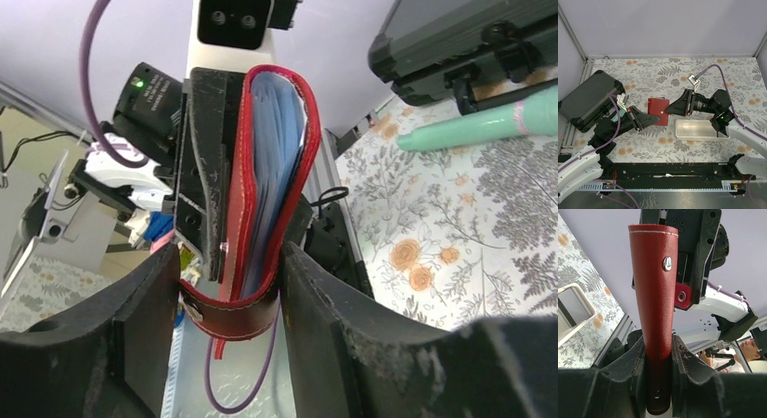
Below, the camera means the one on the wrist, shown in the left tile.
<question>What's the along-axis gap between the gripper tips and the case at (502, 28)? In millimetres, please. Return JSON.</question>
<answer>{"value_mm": 313}</answer>
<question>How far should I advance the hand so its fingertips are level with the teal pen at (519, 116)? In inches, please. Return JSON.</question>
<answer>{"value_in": 9.2}</answer>
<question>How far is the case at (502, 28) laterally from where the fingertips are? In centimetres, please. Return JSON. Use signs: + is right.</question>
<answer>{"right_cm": 27.8}</answer>
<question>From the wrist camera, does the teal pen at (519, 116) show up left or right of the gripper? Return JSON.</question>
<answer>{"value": "right"}</answer>
